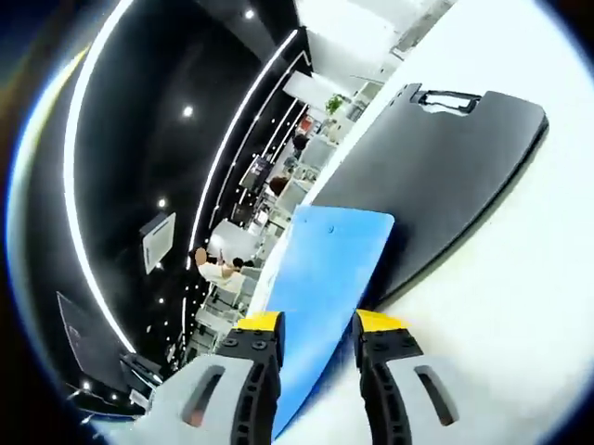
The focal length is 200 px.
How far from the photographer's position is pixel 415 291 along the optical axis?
119mm

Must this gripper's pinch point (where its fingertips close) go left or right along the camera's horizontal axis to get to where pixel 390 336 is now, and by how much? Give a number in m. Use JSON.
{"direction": "right", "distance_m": 0.022}

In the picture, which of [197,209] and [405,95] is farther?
[197,209]

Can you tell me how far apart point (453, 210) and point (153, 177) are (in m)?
3.421

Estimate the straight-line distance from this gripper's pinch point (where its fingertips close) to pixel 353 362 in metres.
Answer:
0.058

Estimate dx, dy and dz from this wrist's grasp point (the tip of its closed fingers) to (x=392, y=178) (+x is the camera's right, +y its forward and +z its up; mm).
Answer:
(67, 65, 105)

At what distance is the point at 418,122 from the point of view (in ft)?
0.588

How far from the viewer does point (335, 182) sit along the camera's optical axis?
0.345m

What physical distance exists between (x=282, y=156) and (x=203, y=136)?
8.272 feet

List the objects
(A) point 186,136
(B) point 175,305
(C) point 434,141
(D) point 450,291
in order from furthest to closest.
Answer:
(B) point 175,305 > (A) point 186,136 > (C) point 434,141 > (D) point 450,291

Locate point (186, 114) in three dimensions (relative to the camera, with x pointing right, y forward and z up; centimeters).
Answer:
(-202.3, 214.8, 170.6)

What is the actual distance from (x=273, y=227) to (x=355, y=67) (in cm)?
380.3

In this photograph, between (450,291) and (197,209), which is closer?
(450,291)

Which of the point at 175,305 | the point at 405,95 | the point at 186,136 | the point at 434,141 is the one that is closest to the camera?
the point at 434,141

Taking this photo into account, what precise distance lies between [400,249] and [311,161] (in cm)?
253.5

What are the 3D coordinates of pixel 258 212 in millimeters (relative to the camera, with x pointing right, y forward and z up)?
(-1128, 3610, 244)

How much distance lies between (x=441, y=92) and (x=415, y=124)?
0.059 m

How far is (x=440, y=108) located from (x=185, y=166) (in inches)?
151.44

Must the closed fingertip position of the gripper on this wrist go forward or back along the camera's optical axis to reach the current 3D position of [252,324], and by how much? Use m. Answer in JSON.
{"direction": "back", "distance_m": 0.036}

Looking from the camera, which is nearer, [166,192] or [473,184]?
[473,184]

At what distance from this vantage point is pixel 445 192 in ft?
0.392

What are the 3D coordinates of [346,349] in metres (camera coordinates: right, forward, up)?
(0.025, 0.144, -0.106)

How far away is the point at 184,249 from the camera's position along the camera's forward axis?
4057 mm

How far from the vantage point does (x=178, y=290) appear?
4.242 metres

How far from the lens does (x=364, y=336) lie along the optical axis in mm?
79

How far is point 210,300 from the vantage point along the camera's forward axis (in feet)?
14.370

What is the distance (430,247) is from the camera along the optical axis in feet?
0.377
